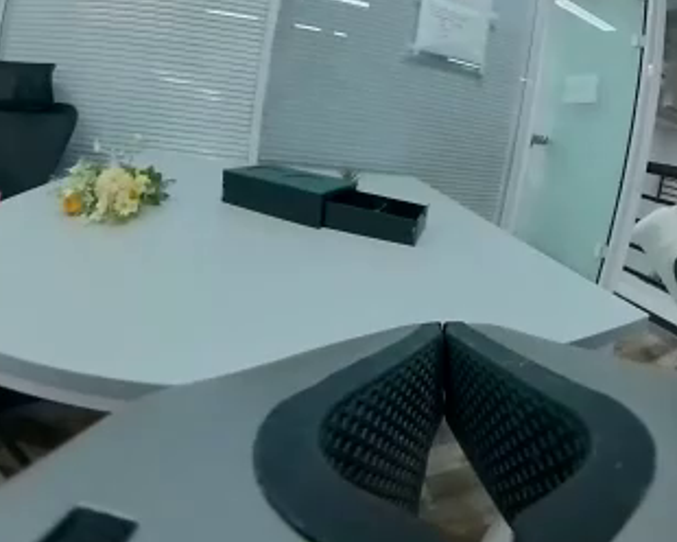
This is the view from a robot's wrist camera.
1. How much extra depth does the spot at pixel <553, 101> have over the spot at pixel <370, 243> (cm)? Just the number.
98.7
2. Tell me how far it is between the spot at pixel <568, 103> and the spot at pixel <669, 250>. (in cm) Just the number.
210.4
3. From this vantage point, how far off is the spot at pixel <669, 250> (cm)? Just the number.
15.2
